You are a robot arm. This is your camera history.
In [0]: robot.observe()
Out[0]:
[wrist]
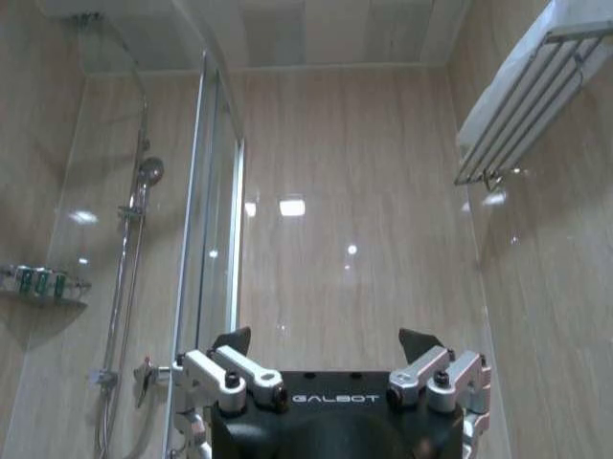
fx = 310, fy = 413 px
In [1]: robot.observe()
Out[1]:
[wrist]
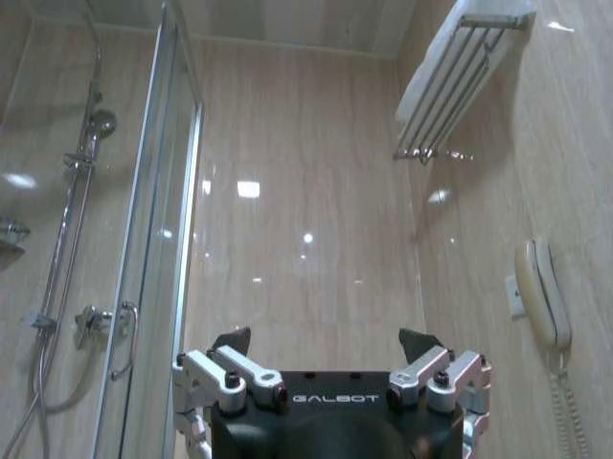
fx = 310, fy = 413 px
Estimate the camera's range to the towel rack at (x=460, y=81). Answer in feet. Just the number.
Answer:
3.5
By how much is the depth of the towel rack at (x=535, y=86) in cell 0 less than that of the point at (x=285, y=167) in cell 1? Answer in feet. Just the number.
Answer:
2.4
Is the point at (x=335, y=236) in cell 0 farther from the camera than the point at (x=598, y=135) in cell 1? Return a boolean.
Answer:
True
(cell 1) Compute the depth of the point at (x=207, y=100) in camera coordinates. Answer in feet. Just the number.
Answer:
5.4
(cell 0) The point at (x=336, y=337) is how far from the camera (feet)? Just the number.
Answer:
4.4
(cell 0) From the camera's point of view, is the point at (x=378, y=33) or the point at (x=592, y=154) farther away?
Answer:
point at (x=378, y=33)
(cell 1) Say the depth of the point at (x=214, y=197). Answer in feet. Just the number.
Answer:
4.9
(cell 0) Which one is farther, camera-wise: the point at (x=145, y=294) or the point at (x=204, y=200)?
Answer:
point at (x=145, y=294)
